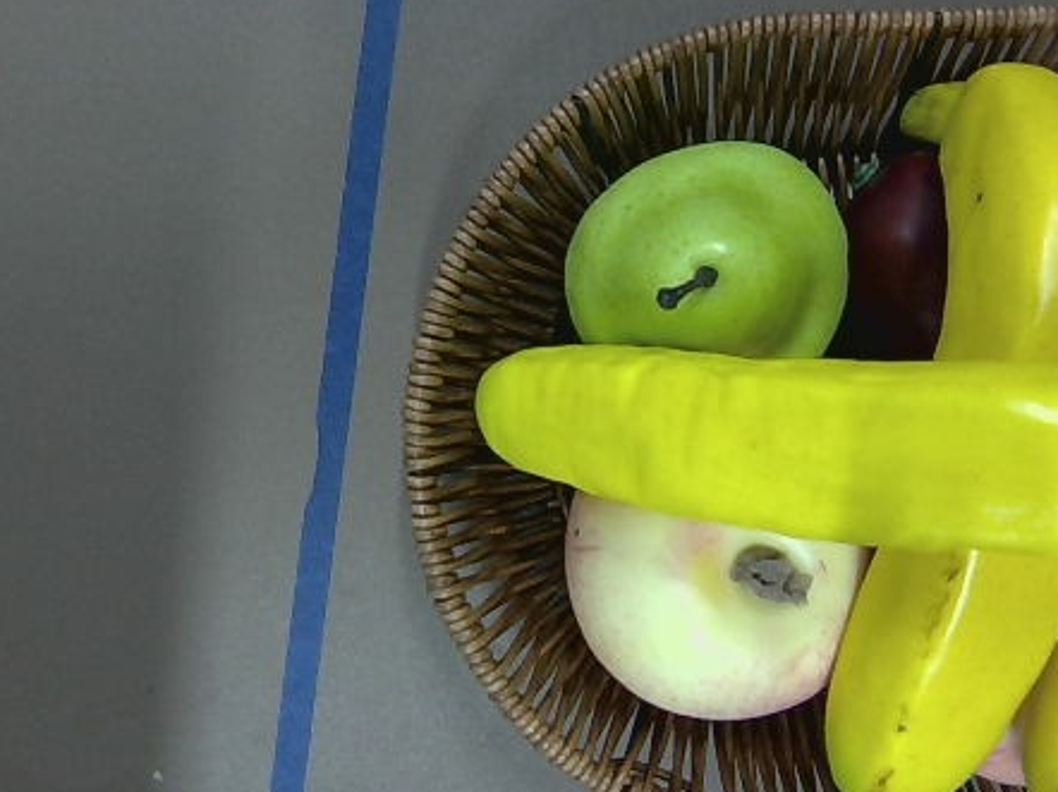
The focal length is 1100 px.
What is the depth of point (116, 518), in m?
0.328
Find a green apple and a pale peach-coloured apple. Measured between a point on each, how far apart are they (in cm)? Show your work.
Green apple: pixel (709, 252), depth ≈ 27.8 cm
Pale peach-coloured apple: pixel (714, 623), depth ≈ 26.7 cm
Difference in the image plane ≈ 9.1 cm
Depth difference = 27.8 - 26.7 = 1.1 cm
Straight-line distance = sqrt(difference in the image plane^2 + depth difference^2) = sqrt(9.1^2 + 1.1^2) = 9.2 cm
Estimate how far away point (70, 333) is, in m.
0.324
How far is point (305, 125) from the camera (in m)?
0.328
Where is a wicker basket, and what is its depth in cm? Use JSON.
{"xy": [805, 84], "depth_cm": 31.7}
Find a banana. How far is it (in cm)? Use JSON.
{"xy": [1049, 271], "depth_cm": 23.3}
